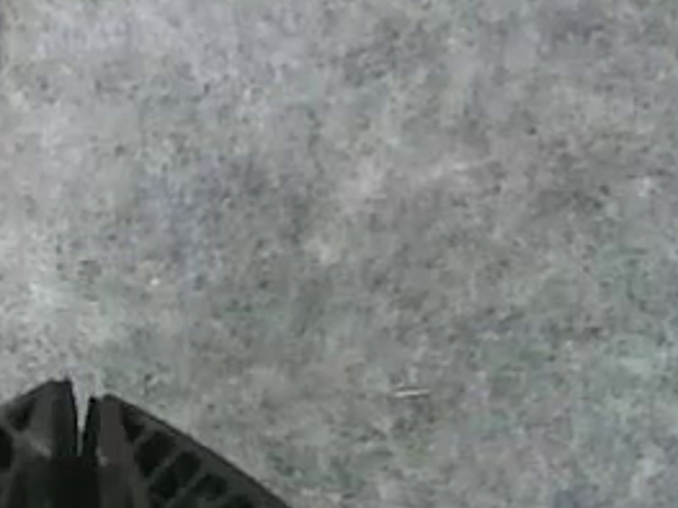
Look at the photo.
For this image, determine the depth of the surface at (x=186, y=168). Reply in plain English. Depth: 14.8 cm.
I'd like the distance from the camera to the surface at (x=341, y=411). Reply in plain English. About 15.1 cm from the camera.
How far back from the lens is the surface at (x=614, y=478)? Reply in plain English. Roughly 15.8 cm.
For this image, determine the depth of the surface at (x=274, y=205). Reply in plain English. About 15.0 cm from the camera.
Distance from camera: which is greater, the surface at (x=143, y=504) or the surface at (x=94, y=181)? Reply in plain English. The surface at (x=94, y=181) is the more distant one.
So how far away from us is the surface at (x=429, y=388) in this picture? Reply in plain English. Roughly 15.3 cm.
